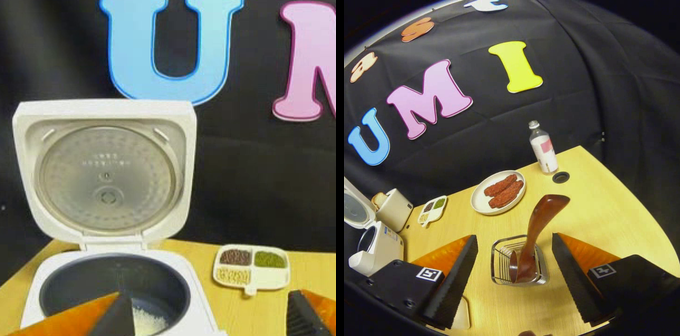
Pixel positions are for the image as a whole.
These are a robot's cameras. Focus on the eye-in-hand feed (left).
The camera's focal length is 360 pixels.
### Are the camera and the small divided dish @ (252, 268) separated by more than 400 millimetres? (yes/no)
yes

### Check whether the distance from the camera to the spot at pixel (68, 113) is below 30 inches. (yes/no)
yes

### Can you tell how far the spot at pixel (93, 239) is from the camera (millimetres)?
approximately 539 millimetres

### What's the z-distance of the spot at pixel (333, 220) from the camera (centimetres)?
approximately 82 centimetres

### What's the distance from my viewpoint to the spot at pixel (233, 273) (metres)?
approximately 0.69 metres

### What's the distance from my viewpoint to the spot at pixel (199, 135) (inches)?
approximately 32 inches

